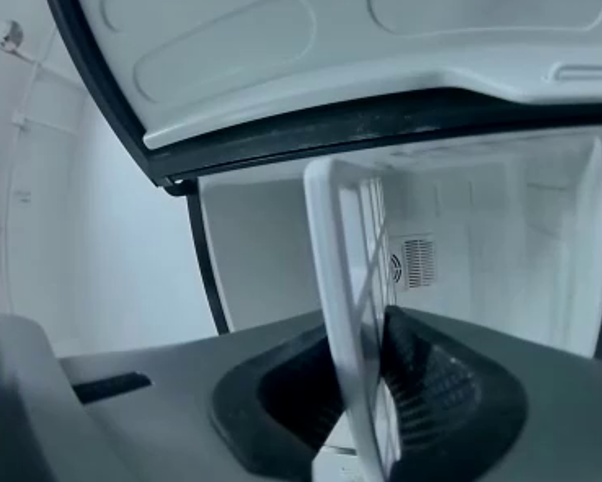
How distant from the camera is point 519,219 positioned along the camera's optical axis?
28.6cm

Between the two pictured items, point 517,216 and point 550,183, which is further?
point 517,216

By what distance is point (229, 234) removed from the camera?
0.295m

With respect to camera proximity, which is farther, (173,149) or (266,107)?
(173,149)

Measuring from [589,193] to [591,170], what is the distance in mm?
23

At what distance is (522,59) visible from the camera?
64 mm

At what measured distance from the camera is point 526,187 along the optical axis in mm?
249

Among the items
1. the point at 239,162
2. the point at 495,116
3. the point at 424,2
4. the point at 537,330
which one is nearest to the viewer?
the point at 424,2

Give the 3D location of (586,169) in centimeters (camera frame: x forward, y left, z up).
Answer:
(12.1, -25.2, 5.3)

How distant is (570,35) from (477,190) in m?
0.303

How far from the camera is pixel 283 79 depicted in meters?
0.125

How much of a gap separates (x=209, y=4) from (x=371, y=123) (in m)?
0.116

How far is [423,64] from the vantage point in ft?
0.289

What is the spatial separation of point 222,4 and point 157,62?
0.065 m

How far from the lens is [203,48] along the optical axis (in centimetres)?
12.3

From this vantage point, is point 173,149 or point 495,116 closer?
point 495,116

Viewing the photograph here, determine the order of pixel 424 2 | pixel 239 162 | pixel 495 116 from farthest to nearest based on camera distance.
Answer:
pixel 239 162 → pixel 495 116 → pixel 424 2

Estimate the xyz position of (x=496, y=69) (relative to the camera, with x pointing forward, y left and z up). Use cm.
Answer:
(6.8, -8.2, 7.3)

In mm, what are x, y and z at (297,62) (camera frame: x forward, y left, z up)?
(117, 7, 97)

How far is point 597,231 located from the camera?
0.404 ft

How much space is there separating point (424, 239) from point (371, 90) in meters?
0.330

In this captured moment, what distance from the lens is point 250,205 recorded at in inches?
12.68

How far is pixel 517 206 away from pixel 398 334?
35.7 cm
